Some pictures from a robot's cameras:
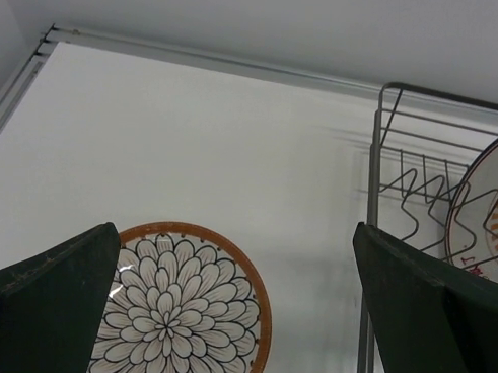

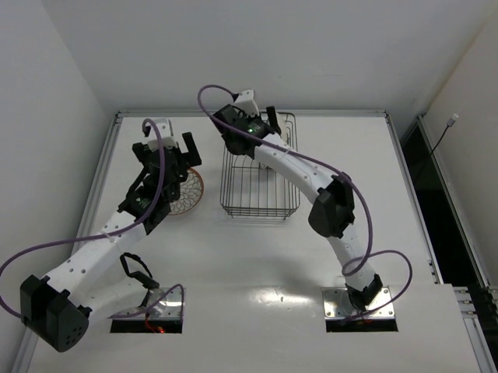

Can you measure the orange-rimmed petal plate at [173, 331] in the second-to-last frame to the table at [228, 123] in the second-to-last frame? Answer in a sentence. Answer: It comes to 0.278 meters.
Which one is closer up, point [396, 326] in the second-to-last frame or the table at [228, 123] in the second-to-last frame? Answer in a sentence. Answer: Point [396, 326] in the second-to-last frame is the nearer one.
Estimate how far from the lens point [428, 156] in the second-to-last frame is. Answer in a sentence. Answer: I'd say 0.547 meters.
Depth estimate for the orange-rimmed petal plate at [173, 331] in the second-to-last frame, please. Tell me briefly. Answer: 0.390 meters, roughly.
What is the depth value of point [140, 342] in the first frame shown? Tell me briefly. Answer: 0.382 meters, roughly.
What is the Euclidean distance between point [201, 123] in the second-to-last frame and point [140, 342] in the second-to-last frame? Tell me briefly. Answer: Straight line: 0.283 meters.
